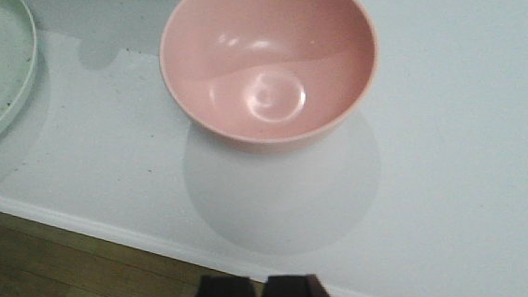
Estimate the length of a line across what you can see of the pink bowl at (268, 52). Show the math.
Actual span ≈ 13.0 cm
Opposite edges: (161, 62), (375, 62)
Span in the image = 375 − 161 = 214 px
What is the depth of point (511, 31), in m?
0.354
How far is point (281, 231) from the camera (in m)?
0.300
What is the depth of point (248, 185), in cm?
31.3
